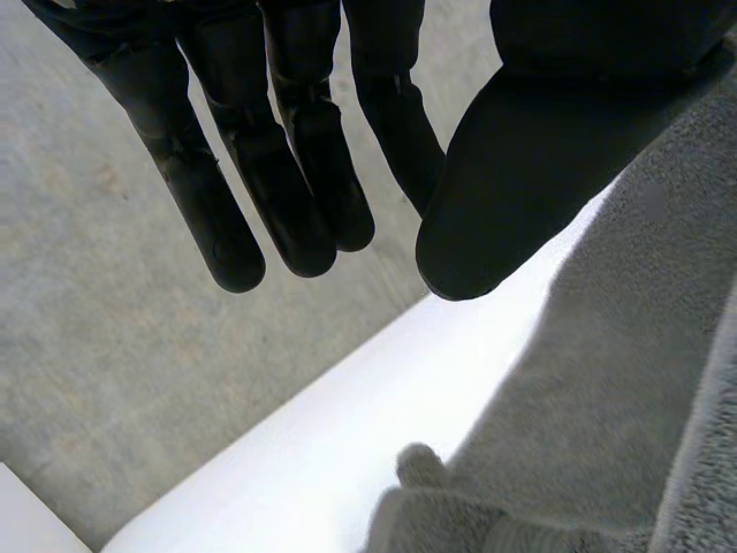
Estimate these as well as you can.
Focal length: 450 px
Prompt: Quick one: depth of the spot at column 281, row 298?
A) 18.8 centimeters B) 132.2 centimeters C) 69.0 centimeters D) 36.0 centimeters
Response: C

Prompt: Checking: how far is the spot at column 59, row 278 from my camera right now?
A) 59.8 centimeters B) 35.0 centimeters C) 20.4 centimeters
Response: A

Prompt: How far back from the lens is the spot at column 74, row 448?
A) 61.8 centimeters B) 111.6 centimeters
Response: A

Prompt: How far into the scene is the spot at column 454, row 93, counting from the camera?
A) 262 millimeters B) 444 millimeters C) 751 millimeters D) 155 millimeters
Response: C

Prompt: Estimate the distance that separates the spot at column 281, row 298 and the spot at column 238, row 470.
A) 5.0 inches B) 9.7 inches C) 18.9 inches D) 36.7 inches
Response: B

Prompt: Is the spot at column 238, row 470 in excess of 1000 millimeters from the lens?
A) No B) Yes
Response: A

